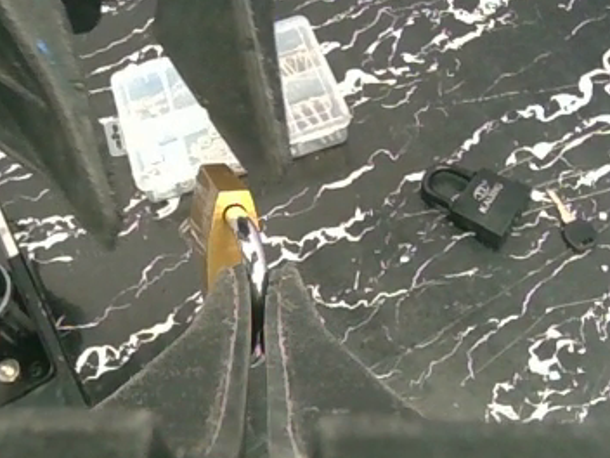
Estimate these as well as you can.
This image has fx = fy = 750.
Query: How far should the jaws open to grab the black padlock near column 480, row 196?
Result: roughly 55 mm
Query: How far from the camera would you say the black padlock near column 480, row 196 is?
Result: roughly 633 mm
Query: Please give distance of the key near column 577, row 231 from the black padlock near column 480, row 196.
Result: roughly 87 mm
